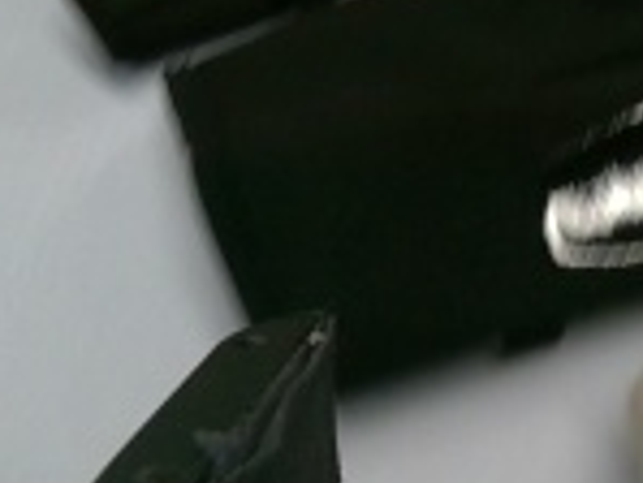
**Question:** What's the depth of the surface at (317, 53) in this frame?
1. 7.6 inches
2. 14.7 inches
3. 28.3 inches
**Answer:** 1.

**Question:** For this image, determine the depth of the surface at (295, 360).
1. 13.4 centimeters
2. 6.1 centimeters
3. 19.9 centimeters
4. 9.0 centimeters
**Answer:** 4.

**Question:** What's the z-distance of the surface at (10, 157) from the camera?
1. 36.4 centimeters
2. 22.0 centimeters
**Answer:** 2.

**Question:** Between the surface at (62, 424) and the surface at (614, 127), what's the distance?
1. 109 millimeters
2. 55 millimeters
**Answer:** 1.

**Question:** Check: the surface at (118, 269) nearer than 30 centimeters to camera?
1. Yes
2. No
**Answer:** 1.

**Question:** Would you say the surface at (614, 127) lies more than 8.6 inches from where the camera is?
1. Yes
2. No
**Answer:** 2.

